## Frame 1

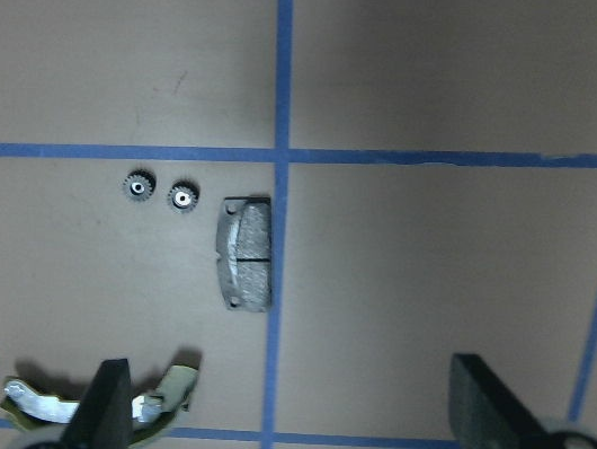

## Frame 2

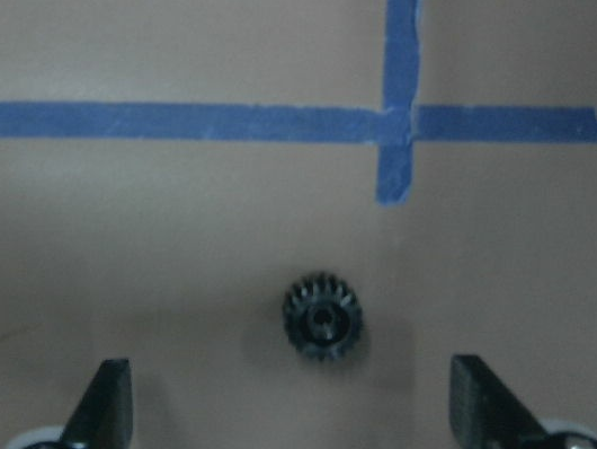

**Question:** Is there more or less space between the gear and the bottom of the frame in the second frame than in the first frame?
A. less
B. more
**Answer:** A

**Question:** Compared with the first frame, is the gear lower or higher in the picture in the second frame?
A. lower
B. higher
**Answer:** A

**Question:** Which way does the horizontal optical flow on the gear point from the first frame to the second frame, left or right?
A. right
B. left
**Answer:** A

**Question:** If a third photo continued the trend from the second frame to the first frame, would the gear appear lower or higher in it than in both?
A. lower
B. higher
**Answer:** B

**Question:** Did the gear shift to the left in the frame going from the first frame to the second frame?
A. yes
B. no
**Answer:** B

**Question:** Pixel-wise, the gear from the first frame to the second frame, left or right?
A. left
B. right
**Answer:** B

